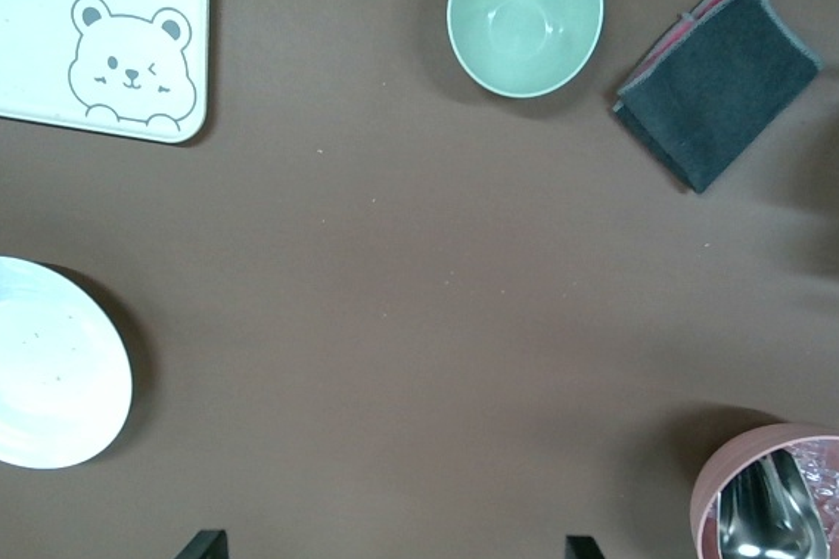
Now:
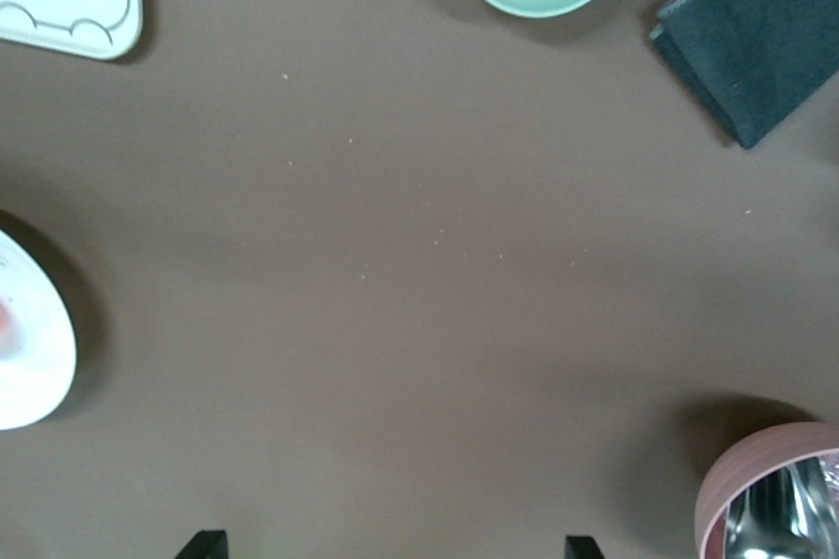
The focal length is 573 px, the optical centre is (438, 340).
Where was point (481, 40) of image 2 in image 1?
[479, 117]
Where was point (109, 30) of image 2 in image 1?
[178, 120]
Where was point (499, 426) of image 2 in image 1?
[508, 446]
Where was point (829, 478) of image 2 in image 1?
[805, 475]
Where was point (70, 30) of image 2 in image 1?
[146, 122]
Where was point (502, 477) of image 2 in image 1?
[513, 495]
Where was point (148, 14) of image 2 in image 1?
[210, 107]
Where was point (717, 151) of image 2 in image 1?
[675, 196]
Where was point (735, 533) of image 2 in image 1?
[727, 533]
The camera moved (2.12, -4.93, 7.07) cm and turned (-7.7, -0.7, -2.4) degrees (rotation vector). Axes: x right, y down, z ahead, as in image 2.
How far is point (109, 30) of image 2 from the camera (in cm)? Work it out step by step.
Match in image 1: (178, 120)
Lens distortion: small
Without the rotation = (178, 120) rotated by (7.7, 0.7, 2.4) degrees = (181, 16)
Shift in x = 181 - 109 = 72 px
Pixels from centre = 181 - 438 = -257 px
Depth = (focal length × move right - pixels from centre × move ahead) / shift = (573 × 2.12 - (-257) × 7.07) / 72 = (1214.76 - (-1816.99)) / 72 = 3031.75 / 72 = 42.1 cm
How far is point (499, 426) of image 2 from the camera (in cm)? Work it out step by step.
Match in image 1: (508, 446)
Lens distortion: small
Without the rotation = (508, 446) rotated by (7.7, 0.7, 2.4) degrees = (511, 371)
Shift in y = 371 - 426 = -55 px
Pixels from centre = 371 - 340 = 31 px
Depth = (focal length × move down - pixels from centre × move ahead) / shift = (573 × (-4.93) - 31 × 7.07) / (-55) = (-2824.89 - 219.17) / (-55) = -3044.06 / (-55) = 55.3 cm
